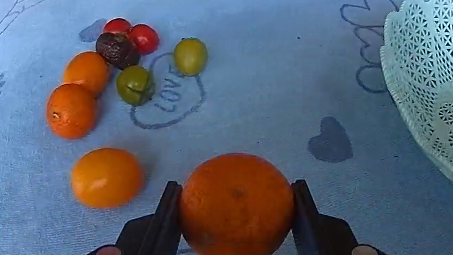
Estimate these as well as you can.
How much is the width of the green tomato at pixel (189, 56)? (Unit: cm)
2.7
